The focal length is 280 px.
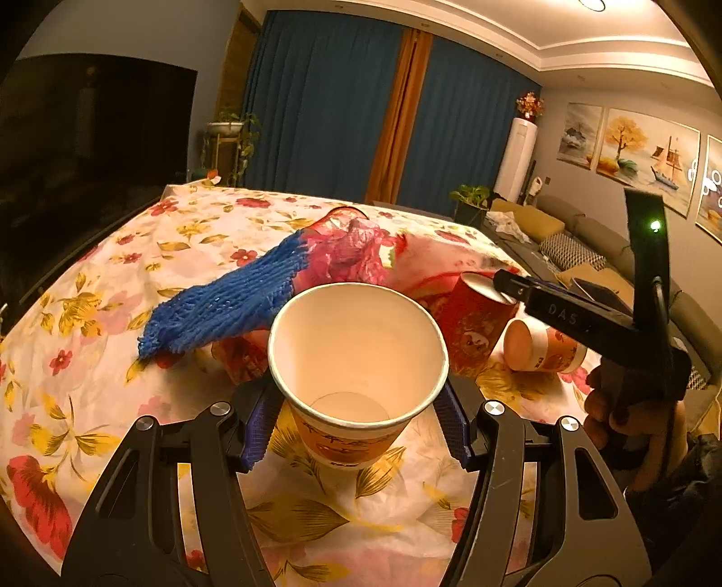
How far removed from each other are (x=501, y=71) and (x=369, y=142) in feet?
6.744

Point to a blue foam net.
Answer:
(225, 302)

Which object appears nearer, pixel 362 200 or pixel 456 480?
pixel 456 480

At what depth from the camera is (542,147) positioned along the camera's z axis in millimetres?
2563

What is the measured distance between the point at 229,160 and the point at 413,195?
214.8 centimetres

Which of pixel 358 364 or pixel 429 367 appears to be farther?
pixel 358 364

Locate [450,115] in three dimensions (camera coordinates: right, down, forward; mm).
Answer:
(1085, -2036, 2656)

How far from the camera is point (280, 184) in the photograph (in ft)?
9.864

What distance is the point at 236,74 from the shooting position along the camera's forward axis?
2021 mm

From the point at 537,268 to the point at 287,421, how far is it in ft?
6.638

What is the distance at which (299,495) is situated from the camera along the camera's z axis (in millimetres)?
119

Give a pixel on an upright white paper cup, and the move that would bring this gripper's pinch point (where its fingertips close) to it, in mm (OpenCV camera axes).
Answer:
(357, 361), offset (0, 1, 2)

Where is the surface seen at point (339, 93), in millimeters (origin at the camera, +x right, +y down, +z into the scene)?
(-213, -2169, 2507)

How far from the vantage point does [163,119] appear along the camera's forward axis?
1007mm

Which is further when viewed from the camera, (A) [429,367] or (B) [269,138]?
(B) [269,138]

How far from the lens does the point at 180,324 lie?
0.168 metres

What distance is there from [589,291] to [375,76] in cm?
312.9

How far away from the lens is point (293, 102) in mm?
2520

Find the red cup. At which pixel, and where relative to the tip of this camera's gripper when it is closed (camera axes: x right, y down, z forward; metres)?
(473, 329), offset (0.080, -0.006, 0.048)

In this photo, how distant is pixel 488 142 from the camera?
110.39 inches
